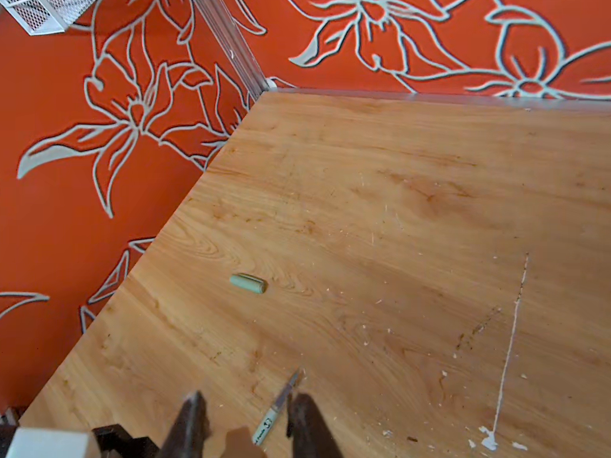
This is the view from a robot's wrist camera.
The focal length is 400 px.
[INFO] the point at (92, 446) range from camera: 109 millimeters
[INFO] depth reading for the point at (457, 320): 433 millimeters
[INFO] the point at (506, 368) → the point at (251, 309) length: 287 millimeters
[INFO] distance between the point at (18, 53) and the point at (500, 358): 691 millimeters
